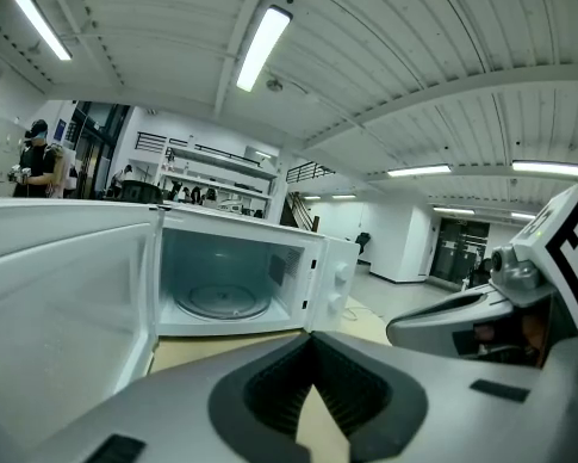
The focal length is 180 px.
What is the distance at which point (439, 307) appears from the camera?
12.1cm

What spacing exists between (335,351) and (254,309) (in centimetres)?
37.8

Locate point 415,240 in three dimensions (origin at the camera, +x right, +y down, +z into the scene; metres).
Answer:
(3.742, 0.232, 4.583)

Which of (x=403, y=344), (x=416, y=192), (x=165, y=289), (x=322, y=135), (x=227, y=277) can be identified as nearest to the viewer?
(x=403, y=344)

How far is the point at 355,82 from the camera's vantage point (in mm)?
1803

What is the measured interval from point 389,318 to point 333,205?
4.519 metres

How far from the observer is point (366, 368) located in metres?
0.055

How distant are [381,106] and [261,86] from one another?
171.8 cm

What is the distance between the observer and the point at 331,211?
6.348 metres

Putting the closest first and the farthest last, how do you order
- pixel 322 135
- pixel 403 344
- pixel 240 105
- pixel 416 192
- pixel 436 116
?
pixel 403 344 → pixel 436 116 → pixel 240 105 → pixel 322 135 → pixel 416 192

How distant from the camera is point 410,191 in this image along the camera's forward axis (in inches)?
175.46

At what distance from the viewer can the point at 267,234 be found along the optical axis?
35.6 centimetres

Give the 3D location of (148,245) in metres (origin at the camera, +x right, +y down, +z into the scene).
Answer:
(-0.212, 0.018, 0.238)

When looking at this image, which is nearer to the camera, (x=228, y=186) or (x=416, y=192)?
(x=228, y=186)

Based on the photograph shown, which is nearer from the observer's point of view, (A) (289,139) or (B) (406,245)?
(A) (289,139)

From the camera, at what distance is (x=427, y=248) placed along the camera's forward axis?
4860mm

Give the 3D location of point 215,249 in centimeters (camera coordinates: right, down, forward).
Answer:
(-23.9, 5.8, 56.5)

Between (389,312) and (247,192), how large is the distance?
3.323 m

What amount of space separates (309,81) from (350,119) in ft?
2.639

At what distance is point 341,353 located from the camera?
0.233 ft

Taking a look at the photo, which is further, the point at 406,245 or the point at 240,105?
the point at 406,245

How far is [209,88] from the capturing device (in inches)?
94.91

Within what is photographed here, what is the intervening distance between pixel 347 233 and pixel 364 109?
4.215m
